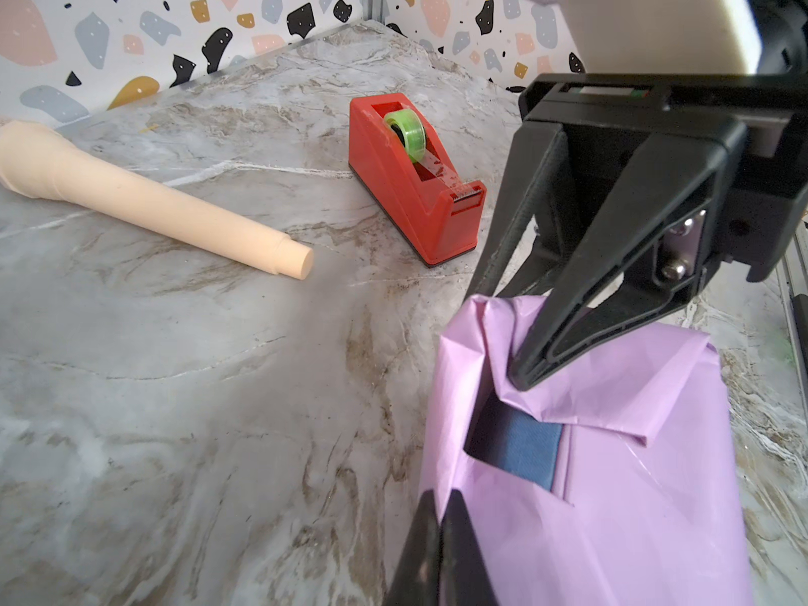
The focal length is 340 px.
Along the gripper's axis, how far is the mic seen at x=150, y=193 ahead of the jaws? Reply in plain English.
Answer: The fingertips would draw even with the mic seen at x=150, y=193 after a forward move of 7.8 in.
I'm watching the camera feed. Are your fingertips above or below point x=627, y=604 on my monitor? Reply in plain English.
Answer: In the photo, the fingertips are above point x=627, y=604.
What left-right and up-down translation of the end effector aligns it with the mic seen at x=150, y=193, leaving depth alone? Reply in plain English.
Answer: The sideways and vertical offset from the gripper's axis to the mic seen at x=150, y=193 is 8.2 in left and 2.2 in up.
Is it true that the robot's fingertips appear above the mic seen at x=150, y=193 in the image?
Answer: No.
